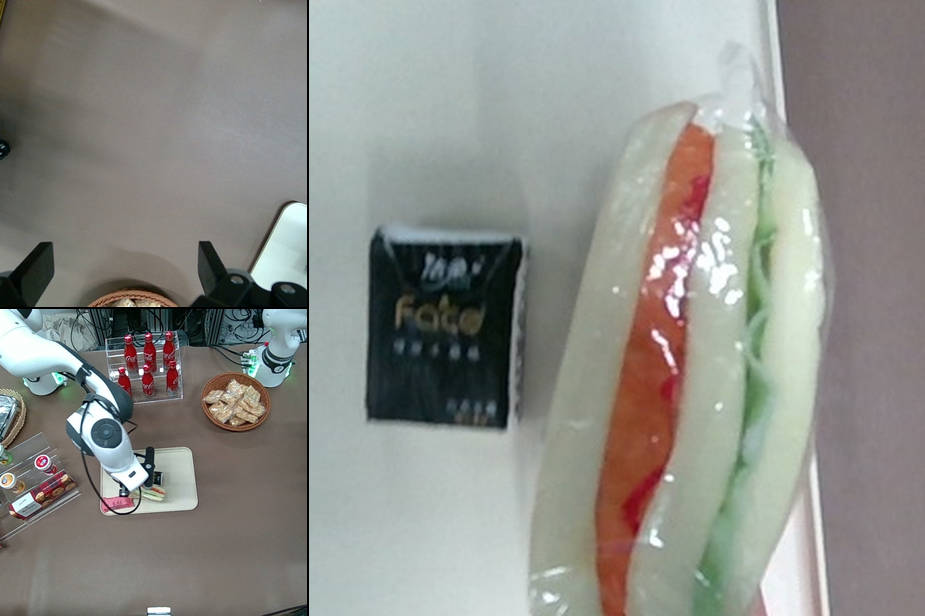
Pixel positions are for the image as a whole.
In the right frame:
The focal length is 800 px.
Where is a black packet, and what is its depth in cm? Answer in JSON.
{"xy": [446, 327], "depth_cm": 29.0}
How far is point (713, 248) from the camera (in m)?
0.159
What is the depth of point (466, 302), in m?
0.289
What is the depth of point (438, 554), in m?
0.327
